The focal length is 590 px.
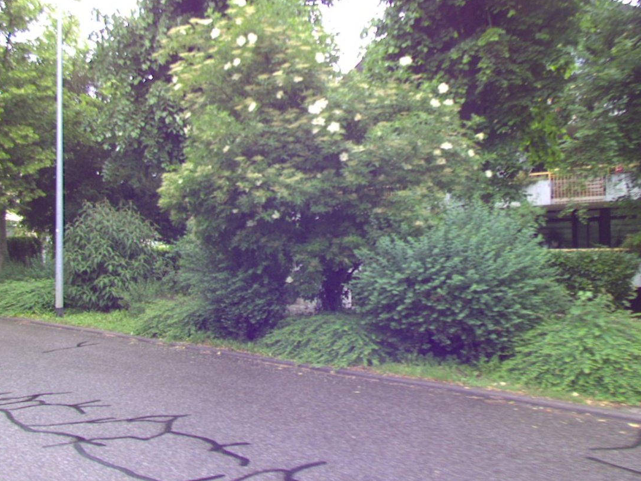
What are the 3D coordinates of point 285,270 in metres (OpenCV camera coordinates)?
(-0.59, 0.48, 9.85)

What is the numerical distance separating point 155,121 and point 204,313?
24.0 feet

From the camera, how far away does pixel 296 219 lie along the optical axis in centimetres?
938

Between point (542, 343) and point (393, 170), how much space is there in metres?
3.18

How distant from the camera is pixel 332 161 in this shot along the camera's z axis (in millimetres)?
9064

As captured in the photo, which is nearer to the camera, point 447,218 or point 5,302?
point 447,218

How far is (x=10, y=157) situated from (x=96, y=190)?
5324 mm

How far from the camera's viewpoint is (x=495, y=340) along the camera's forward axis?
7.74 m

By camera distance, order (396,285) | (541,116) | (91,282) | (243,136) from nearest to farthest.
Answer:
(396,285) → (243,136) → (541,116) → (91,282)

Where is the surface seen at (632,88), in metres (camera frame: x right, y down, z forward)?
(4.90, -2.32, 9.65)

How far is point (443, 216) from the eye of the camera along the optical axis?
27.4ft

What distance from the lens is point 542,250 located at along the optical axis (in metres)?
8.09

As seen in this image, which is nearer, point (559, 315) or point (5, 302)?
point (559, 315)

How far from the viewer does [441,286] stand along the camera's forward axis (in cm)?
779

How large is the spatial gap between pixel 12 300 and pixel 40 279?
1.94 m

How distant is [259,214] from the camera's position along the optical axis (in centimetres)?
859

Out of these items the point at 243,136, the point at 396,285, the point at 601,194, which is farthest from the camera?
the point at 601,194

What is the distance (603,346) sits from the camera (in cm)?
683

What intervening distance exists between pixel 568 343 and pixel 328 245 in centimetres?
345

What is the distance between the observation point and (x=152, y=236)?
15280 millimetres

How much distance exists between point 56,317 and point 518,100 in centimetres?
1127

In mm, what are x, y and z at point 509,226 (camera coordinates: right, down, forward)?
(2585, -193, 8331)

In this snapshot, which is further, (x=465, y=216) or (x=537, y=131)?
(x=537, y=131)
